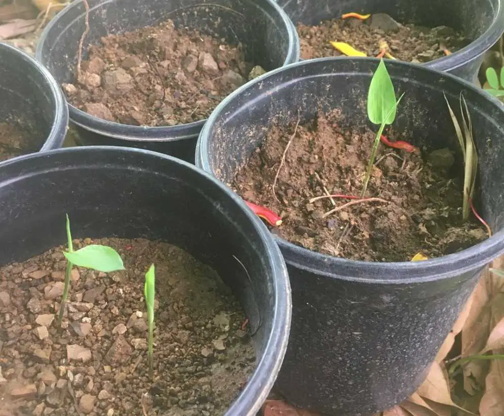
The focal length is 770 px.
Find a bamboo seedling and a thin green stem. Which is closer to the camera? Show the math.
Bamboo seedling: pixel (379, 111), depth ≈ 58.2 cm
Thin green stem: pixel (67, 274), depth ≈ 50.7 cm
Depths: 50.7 < 58.2
Answer: thin green stem
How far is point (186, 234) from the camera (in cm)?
56.9
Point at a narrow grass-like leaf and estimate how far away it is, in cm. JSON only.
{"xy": [465, 152], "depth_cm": 61.0}
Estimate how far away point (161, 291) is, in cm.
56.1
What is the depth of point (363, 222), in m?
0.601
